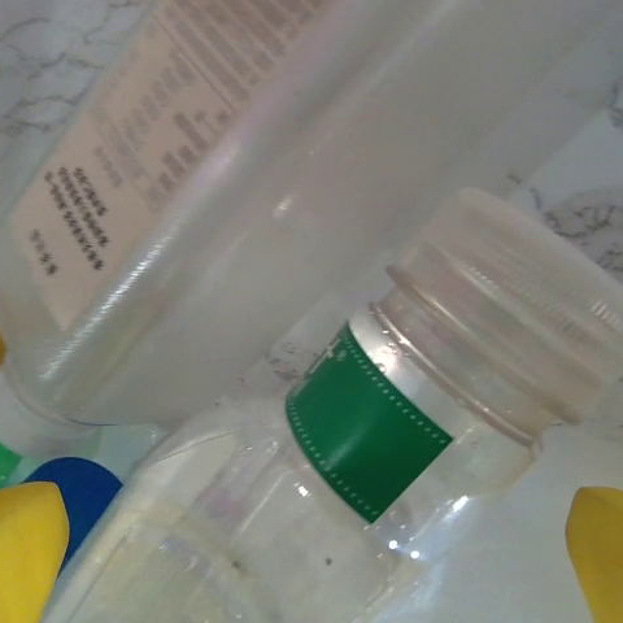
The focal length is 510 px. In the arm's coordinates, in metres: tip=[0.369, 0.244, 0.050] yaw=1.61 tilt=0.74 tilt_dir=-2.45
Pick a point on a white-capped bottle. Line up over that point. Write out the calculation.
White-capped bottle: at (304, 506)
Where the gripper would land: (316, 512)
Offset right in the image: about 0.005 m (as if seen from straight overhead; perspective puts the point's pixel left of the landing spot)
Offset up in the image: about 0.005 m
Image right, in the arm's axes = (cos(yaw), sin(yaw)) = (cos(1.61), sin(1.61)) = (-0.039, 0.999)
Image up, in the arm's axes = (-sin(yaw), cos(yaw)) = (-0.999, -0.039)
Move = offset right * image right + offset up * image up = 0.005 * (-0.039, 0.999) + 0.005 * (-0.999, -0.039) = (-0.005, 0.005) m
Target = tip + move = (0.369, 0.244) + (-0.005, 0.005) = (0.364, 0.249) m
Distance to move = sqrt((-0.005)^2 + 0.005^2) = 0.007 m
Lined up before the move (within 0.02 m)? 0.007 < 0.02, so yes
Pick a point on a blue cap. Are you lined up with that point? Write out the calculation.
Blue cap: at (87, 486)
Where the gripper would land: (316, 512)
Offset right in the image: about -0.074 m
Offset up in the image: about -0.004 m
Image right, in the arm's axes = (cos(yaw), sin(yaw)) = (cos(1.61), sin(1.61)) = (-0.039, 0.999)
Image up, in the arm's axes = (-sin(yaw), cos(yaw)) = (-0.999, -0.039)
Move = offset right * image right + offset up * image up = -0.074 * (-0.039, 0.999) + (-0.004) * (-0.999, -0.039) = (0.007, -0.074) m
Target = tip + move = (0.369, 0.244) + (0.007, -0.074) = (0.376, 0.170) m
Distance to move = sqrt(0.007^2 + (-0.074)^2) = 0.074 m
Lined up (within 0.02 m)? 0.074 >= 0.02, so no
